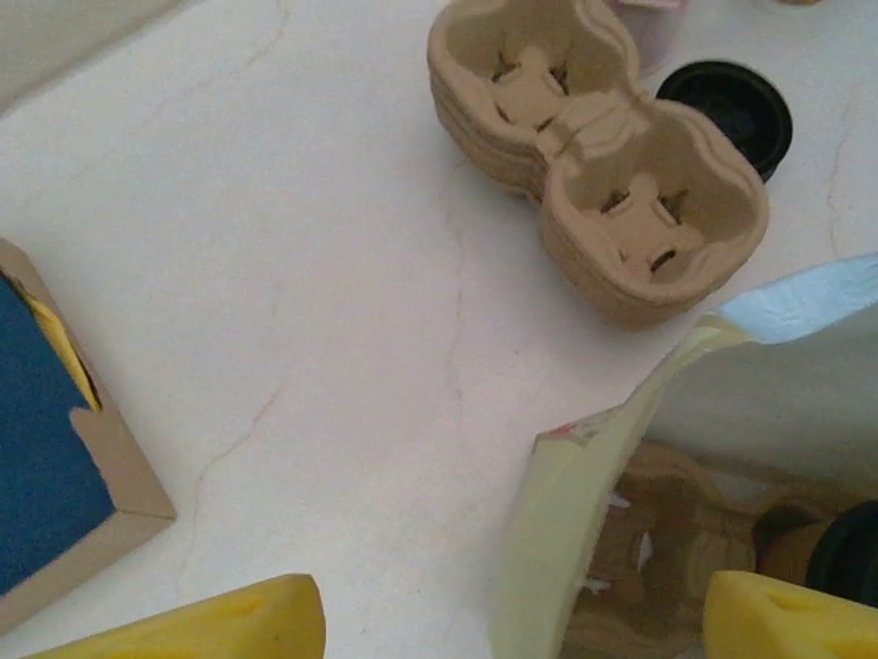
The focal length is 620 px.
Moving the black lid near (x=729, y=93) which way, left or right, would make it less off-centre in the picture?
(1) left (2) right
1
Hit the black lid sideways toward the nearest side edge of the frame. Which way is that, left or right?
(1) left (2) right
2
